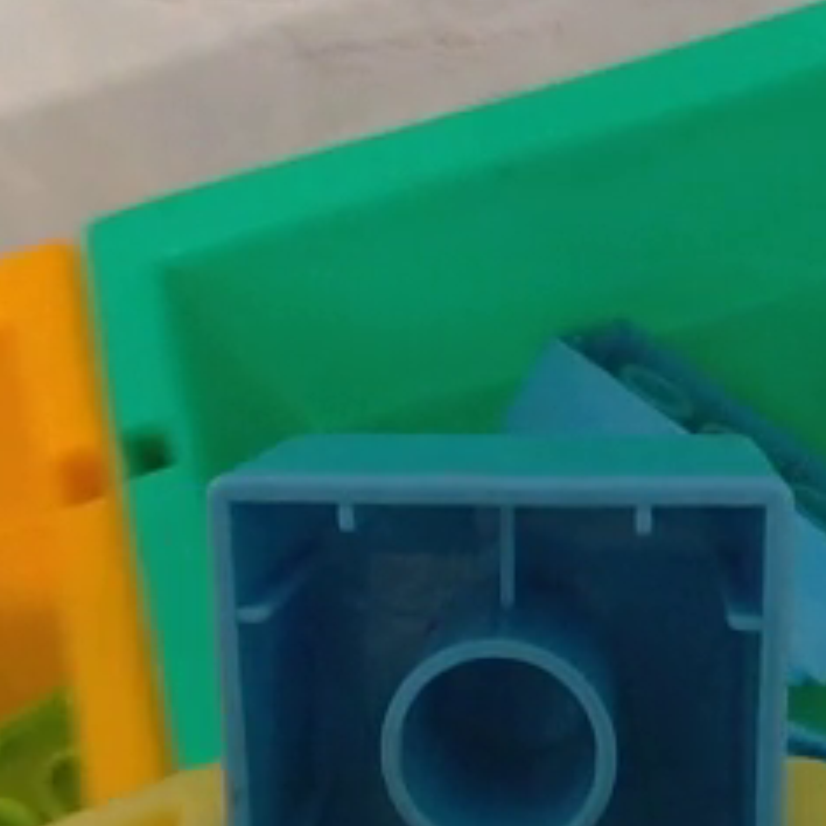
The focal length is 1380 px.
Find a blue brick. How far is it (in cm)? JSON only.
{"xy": [589, 778], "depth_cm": 7.2}
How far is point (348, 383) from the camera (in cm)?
22.5
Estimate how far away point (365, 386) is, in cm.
22.7
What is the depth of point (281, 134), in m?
0.278
